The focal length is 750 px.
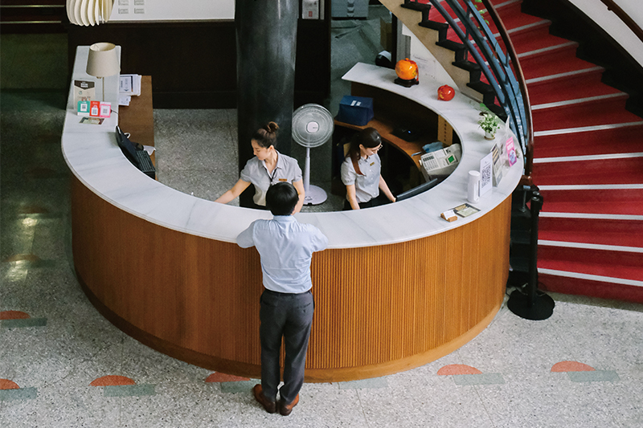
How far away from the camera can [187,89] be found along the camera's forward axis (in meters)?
9.68

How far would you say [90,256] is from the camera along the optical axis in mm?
5473

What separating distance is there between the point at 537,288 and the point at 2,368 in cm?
401

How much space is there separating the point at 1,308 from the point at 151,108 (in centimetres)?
276

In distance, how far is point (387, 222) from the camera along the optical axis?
480 centimetres

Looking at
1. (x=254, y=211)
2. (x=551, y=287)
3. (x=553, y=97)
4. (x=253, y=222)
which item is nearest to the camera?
(x=253, y=222)

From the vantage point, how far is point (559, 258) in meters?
6.21

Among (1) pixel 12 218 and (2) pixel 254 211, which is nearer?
(2) pixel 254 211

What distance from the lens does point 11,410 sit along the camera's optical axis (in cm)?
455

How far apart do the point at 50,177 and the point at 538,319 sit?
16.3 feet

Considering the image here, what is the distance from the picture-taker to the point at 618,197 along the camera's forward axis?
6.40 meters

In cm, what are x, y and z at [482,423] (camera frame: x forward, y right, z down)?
(460, 99, 129)

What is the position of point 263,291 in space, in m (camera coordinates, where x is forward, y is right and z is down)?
(4.53, -0.35, 0.47)

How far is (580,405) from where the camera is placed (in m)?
4.77

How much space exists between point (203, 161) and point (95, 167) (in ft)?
9.18

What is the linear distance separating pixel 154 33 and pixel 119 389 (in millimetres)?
5736

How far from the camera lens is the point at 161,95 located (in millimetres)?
9609

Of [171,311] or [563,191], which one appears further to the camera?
[563,191]

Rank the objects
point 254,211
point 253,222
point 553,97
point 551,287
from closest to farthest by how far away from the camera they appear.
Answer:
1. point 253,222
2. point 254,211
3. point 551,287
4. point 553,97

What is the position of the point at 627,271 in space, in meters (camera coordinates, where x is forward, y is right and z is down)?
(5.96, 2.44, 0.46)

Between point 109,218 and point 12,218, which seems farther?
point 12,218

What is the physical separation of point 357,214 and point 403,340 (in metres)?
0.89

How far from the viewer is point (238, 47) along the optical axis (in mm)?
5875
